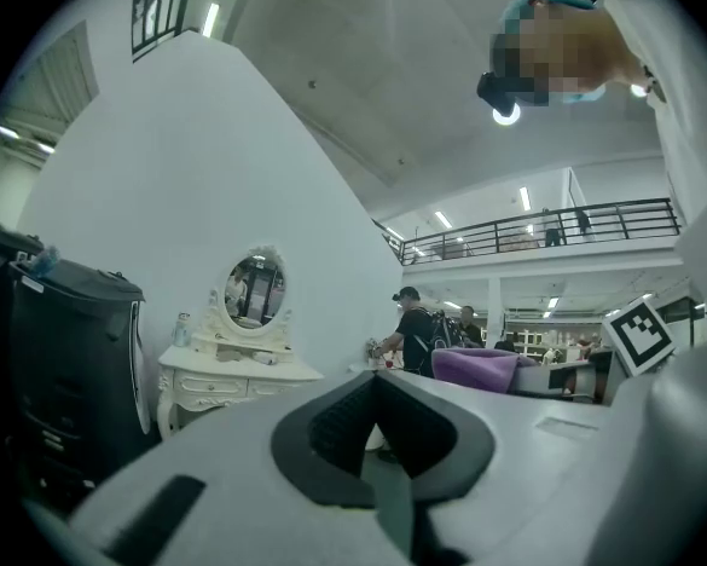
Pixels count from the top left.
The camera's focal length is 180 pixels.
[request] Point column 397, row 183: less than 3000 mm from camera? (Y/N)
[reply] N
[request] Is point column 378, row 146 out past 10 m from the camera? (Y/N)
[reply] N
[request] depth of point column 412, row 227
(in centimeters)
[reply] 559.3 cm or so.
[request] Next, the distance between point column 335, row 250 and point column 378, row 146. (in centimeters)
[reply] Looks like 417.6 cm.
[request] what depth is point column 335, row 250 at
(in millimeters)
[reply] Somewhere near 1872 mm.
